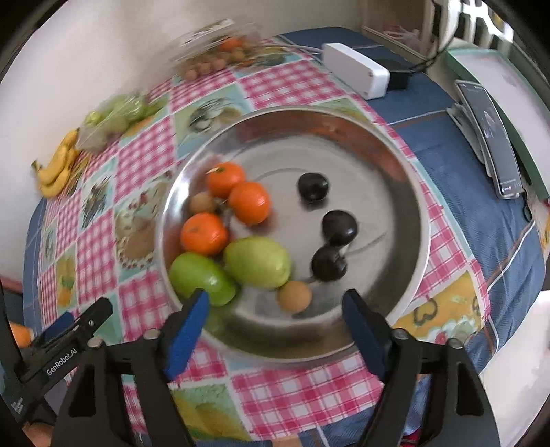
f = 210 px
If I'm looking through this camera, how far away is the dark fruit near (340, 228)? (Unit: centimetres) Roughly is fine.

15 centimetres.

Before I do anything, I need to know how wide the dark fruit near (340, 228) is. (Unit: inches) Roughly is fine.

1 inch.

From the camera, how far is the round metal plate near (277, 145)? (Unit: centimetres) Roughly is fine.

21 centimetres.

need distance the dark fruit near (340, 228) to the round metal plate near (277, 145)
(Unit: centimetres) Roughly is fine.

12 centimetres.

